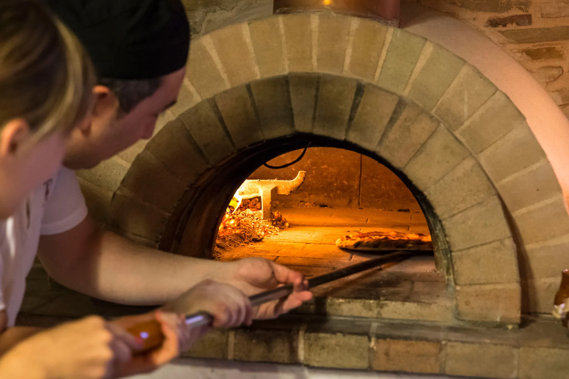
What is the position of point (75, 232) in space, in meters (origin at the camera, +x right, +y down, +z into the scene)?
(-0.47, 0.10, 1.17)

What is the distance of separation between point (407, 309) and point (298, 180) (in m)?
1.79

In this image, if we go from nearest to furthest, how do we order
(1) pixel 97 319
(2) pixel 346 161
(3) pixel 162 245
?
(1) pixel 97 319, (3) pixel 162 245, (2) pixel 346 161

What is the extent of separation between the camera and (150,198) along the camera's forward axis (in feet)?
5.39

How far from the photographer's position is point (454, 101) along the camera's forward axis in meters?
1.54

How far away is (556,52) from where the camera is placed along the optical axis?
6.70 ft

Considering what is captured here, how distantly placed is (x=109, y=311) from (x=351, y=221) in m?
1.85

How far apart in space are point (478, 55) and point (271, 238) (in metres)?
1.30

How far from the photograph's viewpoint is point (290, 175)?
153 inches

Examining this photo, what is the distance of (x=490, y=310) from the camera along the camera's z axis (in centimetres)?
150

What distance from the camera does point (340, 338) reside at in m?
1.47

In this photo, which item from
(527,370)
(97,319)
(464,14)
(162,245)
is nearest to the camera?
(97,319)

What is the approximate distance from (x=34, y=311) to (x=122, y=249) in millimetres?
574

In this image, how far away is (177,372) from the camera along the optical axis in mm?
1537

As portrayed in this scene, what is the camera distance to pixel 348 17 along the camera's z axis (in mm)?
1558

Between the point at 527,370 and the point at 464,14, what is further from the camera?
the point at 464,14

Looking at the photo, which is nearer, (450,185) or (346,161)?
(450,185)

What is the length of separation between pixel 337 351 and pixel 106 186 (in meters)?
0.91

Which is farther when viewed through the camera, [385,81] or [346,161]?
[346,161]

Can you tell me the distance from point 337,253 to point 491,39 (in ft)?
3.55

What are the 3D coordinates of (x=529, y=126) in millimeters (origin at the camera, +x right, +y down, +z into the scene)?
(752, -194, 1582)

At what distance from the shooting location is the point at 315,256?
2.19m

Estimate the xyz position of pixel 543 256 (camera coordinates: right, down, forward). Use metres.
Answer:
(0.78, 0.20, 1.55)
